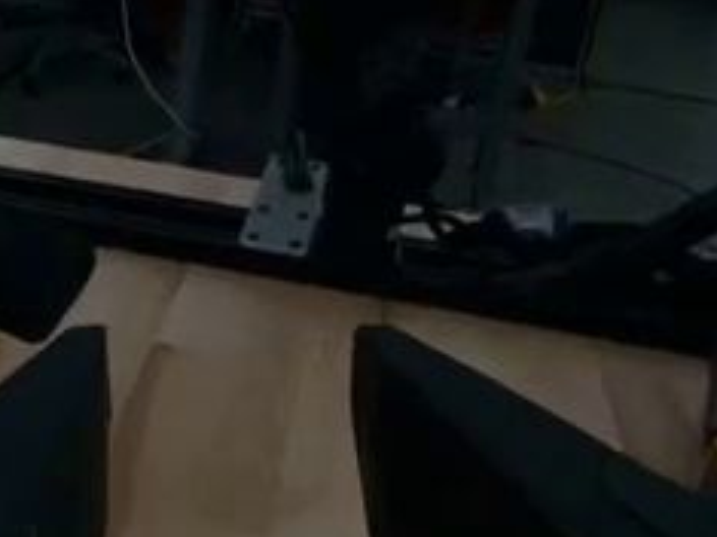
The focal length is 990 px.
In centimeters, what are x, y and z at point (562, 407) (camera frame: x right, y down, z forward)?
(11.8, 8.3, 64.5)

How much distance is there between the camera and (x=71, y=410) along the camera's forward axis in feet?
0.263

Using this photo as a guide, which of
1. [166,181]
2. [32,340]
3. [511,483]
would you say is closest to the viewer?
[511,483]

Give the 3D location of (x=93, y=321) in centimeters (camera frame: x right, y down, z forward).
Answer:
(-17.3, 3.6, 62.8)

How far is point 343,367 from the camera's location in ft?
2.097

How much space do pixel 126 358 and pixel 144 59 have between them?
118.24 inches

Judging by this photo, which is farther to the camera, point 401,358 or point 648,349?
point 648,349

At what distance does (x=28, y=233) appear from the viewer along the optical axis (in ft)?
1.576

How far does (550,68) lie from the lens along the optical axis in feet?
14.031

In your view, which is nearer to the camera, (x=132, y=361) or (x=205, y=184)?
(x=132, y=361)

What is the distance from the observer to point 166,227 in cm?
74.1

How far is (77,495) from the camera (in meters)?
0.081

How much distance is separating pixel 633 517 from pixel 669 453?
58.1 cm

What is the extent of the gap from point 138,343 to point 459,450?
1.827 feet

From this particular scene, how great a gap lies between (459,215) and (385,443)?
0.734 metres

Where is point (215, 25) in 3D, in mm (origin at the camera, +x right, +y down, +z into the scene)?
(-476, -803, 3219)

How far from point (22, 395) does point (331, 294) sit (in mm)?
638

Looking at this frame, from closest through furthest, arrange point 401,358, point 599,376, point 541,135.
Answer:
point 401,358
point 599,376
point 541,135

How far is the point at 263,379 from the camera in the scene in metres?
0.606

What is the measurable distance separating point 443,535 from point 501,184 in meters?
3.247

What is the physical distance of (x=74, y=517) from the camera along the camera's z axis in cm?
8.0

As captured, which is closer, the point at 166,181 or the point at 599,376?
the point at 599,376

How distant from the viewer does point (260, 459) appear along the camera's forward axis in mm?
538
